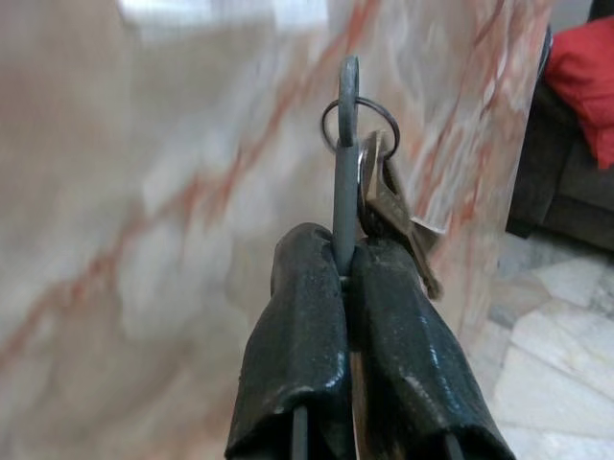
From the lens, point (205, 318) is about 0.176 meters away.
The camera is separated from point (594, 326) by 1.048 meters.
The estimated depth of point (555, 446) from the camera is 0.833 meters.
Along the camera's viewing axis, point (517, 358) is 0.987 meters out.
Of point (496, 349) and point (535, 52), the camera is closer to point (535, 52).
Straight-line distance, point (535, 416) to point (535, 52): 0.809 meters.
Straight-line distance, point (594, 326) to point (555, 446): 0.381 meters.
